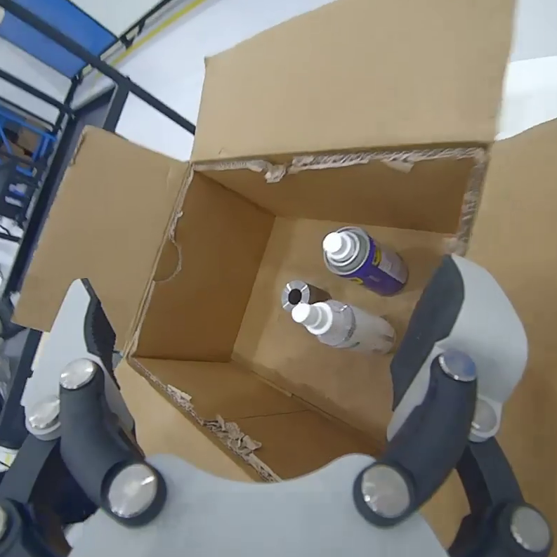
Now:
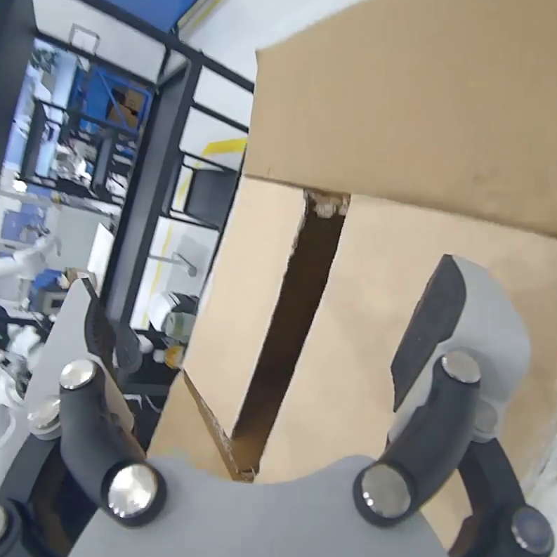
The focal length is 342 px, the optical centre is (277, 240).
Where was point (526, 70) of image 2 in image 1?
[417, 47]
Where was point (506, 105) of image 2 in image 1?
[408, 68]
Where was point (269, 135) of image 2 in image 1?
[219, 124]
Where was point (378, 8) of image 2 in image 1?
[315, 21]
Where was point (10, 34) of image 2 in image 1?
out of view
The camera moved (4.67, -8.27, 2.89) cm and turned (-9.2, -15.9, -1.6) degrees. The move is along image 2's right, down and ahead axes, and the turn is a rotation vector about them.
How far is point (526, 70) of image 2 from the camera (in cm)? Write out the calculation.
Same point in image 1: (417, 47)
Lens distortion: too large to triangulate
Depth: about 12.5 cm
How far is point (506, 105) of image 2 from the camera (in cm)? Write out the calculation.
Same point in image 1: (408, 68)
Lens distortion: too large to triangulate
Depth: about 13.1 cm
